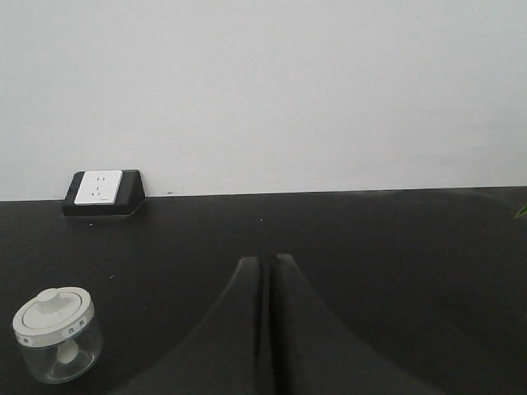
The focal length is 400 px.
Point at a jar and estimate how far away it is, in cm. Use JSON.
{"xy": [55, 327], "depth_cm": 42.5}
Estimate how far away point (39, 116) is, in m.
0.87
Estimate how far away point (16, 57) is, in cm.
81.8
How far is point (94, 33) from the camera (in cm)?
78.4
